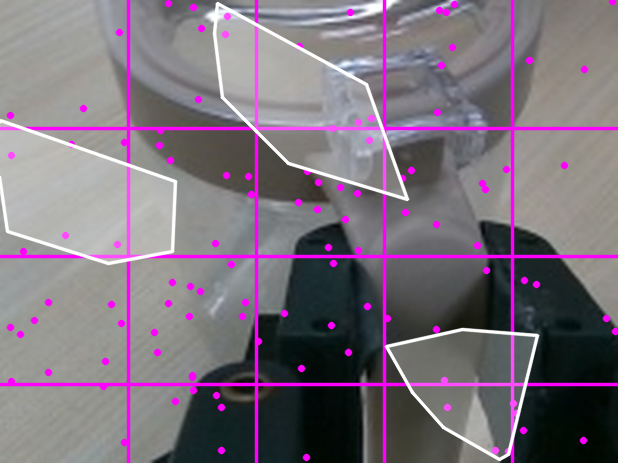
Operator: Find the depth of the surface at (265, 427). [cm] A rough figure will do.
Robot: 6 cm
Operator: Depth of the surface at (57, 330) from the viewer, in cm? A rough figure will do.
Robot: 19 cm
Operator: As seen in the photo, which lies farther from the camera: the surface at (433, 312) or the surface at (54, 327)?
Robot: The surface at (54, 327)
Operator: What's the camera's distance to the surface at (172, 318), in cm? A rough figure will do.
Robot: 19 cm
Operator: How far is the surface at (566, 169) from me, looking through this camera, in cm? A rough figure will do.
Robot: 21 cm
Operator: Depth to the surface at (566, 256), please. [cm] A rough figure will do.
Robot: 19 cm
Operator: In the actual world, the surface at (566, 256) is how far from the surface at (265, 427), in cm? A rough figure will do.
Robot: 15 cm
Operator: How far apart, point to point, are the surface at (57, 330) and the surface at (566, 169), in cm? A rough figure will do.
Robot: 16 cm
